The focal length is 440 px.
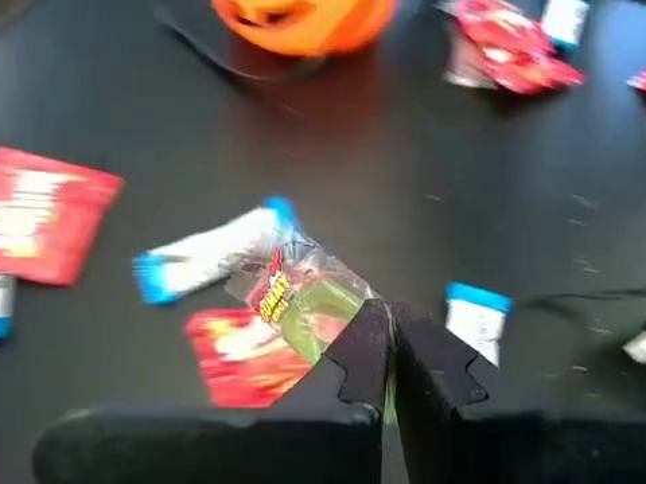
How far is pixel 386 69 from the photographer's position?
0.369 m

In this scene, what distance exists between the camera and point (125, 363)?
0.784ft

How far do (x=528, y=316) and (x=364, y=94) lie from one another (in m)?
0.209

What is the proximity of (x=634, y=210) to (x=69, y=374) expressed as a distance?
1.253 feet

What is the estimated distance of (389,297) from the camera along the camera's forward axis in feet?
0.874

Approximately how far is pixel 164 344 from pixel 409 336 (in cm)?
19.9

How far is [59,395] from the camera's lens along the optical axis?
229 millimetres

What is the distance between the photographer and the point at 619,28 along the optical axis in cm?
41.6

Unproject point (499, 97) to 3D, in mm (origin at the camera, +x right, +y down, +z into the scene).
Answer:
(147, -120, 359)

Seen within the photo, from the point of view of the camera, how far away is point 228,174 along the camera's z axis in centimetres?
30.7

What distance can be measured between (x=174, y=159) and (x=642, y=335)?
1.034 ft

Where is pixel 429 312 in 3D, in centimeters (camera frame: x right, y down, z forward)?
(6.5, 4.3, 26.3)

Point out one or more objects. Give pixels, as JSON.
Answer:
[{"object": "crinkly clear-and-green wrapped sweet", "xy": [306, 288]}]

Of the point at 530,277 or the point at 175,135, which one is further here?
the point at 175,135

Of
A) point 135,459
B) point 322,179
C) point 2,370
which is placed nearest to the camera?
point 135,459

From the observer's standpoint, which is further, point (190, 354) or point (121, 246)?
point (121, 246)

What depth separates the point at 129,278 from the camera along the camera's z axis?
264mm

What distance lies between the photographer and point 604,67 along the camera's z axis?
38.7cm
